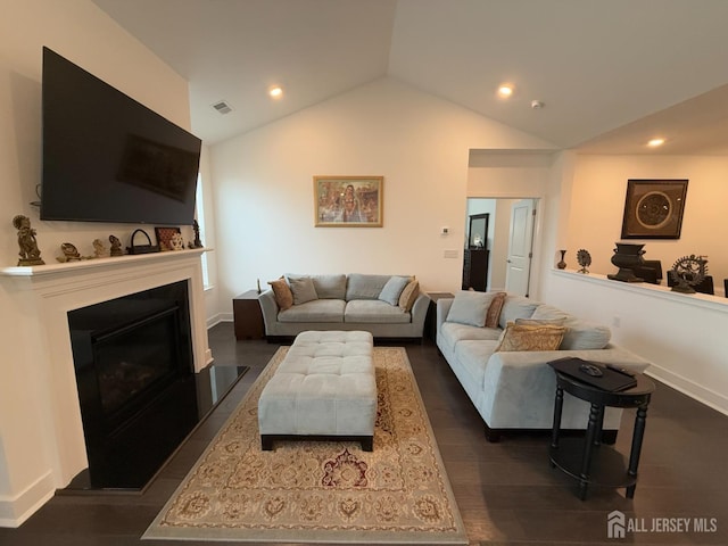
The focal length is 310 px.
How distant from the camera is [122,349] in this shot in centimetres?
232

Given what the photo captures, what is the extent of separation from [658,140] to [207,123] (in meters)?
5.72

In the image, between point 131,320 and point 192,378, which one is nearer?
point 131,320

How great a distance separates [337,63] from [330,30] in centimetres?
66

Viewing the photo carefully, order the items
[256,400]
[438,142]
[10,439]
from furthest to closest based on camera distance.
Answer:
[438,142] → [256,400] → [10,439]

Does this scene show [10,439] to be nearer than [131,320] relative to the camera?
Yes

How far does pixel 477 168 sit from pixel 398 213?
4.70 feet

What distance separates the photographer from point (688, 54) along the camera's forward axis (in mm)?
2334

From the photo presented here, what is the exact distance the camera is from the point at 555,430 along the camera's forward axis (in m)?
1.92

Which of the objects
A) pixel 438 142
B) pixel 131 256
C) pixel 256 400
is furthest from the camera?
pixel 438 142

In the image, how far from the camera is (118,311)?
2.19 meters

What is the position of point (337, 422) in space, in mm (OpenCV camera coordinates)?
(-173, 966, 1981)

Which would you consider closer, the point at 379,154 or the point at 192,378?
the point at 192,378

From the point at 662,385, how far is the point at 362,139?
447 centimetres

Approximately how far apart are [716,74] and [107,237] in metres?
4.73

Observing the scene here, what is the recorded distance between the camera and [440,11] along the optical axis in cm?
274

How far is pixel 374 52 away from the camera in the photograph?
143 inches

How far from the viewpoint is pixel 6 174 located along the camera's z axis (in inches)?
59.1

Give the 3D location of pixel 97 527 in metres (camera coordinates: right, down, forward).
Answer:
(-1.32, 1.26, 1.52)

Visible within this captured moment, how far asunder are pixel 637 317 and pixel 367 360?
303cm

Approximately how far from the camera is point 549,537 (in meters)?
1.46

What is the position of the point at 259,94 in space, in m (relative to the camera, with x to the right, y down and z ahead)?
(-1.24, -2.13, 3.67)

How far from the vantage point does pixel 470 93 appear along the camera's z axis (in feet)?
13.0
